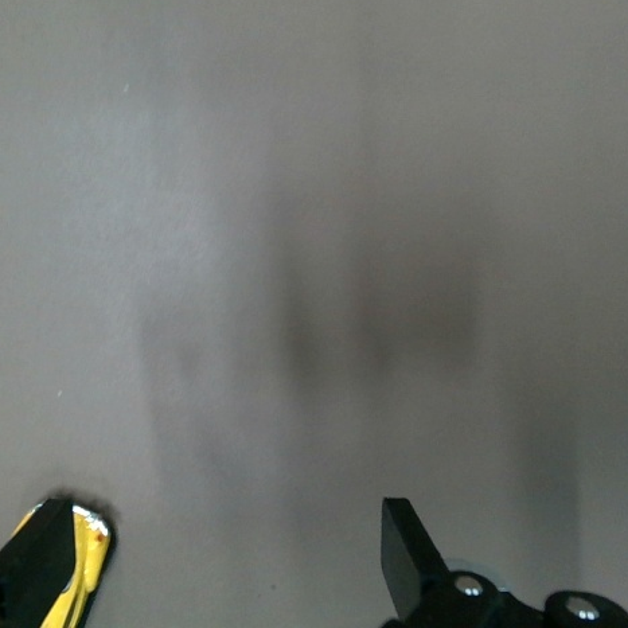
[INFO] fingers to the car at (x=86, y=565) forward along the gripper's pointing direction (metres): 0.085
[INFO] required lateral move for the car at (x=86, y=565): left
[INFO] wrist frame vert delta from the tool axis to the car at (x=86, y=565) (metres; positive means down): 0.071
